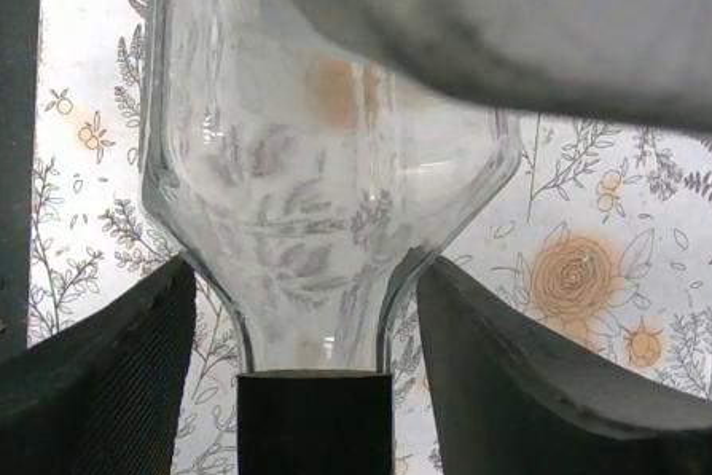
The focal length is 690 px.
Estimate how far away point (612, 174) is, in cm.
30.8
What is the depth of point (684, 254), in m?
0.325
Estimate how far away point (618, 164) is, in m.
0.308
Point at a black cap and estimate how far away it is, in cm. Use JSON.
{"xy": [312, 415], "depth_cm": 10.4}
